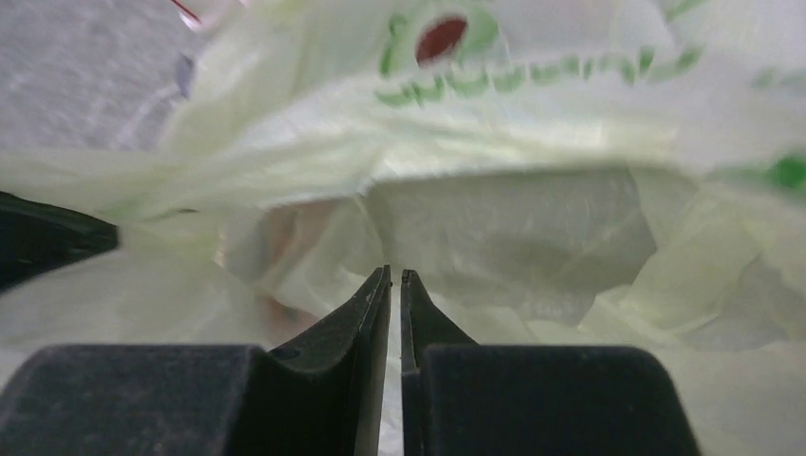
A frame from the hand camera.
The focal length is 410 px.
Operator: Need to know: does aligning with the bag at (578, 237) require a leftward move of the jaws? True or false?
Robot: False
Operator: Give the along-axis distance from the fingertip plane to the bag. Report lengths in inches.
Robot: Counting only the direction the gripper points, the bag is ahead of the jaw tips by 2.0 inches.
